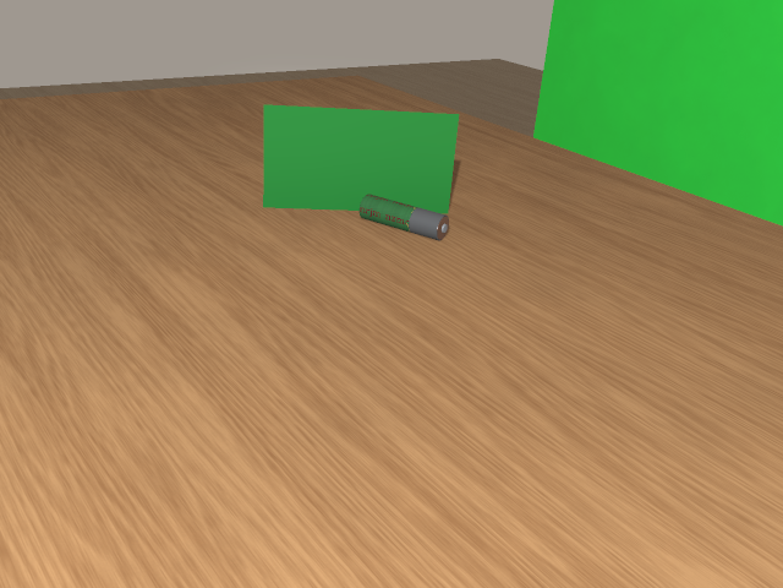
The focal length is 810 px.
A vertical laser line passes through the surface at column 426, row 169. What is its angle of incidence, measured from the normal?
90°
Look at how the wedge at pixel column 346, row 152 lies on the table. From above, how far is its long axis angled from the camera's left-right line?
6°
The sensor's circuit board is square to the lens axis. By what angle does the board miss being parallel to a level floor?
64°
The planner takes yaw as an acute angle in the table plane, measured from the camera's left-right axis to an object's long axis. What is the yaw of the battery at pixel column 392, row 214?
31°
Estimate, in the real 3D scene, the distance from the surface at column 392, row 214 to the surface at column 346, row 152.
5 cm
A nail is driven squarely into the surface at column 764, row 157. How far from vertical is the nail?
90°
